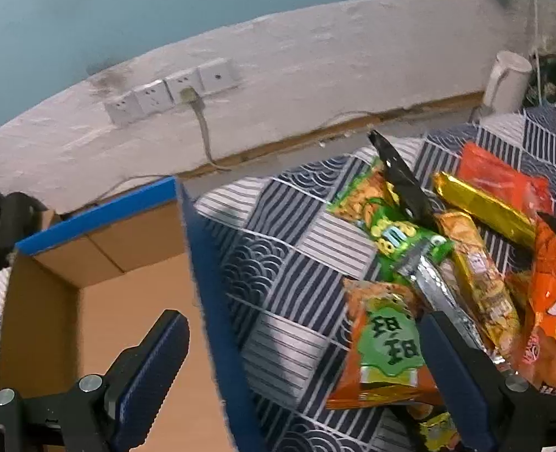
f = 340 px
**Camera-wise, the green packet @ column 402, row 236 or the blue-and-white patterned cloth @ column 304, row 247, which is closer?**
The green packet.

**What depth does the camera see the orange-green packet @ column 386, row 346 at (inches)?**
Approximately 8.2 in.

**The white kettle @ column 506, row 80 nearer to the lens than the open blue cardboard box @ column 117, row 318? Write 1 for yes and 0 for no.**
0

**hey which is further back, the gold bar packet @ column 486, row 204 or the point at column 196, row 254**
The gold bar packet @ column 486, row 204.

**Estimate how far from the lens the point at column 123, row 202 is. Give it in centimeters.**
Approximately 30.8 cm.

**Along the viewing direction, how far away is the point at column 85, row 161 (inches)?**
Approximately 33.6 in.

